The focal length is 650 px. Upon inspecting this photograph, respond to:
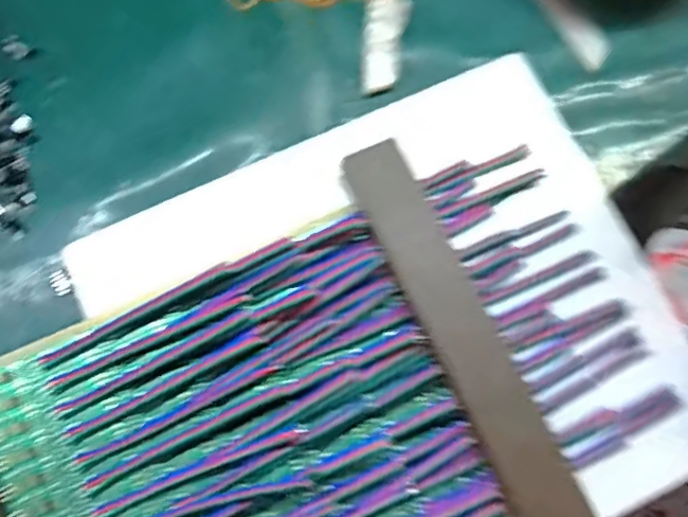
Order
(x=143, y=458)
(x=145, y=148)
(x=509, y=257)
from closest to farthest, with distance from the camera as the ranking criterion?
(x=143, y=458), (x=509, y=257), (x=145, y=148)

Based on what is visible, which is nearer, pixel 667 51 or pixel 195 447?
pixel 195 447

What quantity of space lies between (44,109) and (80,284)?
121mm

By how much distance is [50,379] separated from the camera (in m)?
0.290

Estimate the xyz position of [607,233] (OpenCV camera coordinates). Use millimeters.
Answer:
(130, -13, 325)

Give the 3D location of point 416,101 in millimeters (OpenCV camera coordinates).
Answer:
(37, -83, 338)

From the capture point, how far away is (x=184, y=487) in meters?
0.285

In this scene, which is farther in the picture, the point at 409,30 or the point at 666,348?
the point at 409,30

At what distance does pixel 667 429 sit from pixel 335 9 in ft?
0.935

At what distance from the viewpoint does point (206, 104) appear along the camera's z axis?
371 mm

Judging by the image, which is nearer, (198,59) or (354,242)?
(354,242)

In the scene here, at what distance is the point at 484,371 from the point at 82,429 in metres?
0.183

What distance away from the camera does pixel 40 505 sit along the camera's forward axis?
27.8 cm

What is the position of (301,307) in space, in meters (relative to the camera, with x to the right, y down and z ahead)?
(-0.020, 0.022, 0.299)

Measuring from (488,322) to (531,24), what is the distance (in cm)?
19.6

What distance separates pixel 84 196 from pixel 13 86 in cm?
8.1

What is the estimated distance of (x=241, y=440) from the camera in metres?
0.290

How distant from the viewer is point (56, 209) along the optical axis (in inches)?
13.66

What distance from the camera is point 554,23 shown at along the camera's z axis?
1.281 feet

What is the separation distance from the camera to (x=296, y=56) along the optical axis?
376 mm

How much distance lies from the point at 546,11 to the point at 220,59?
0.199 m

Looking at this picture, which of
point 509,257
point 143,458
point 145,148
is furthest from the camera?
point 145,148

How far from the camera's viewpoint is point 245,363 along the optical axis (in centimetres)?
29.4
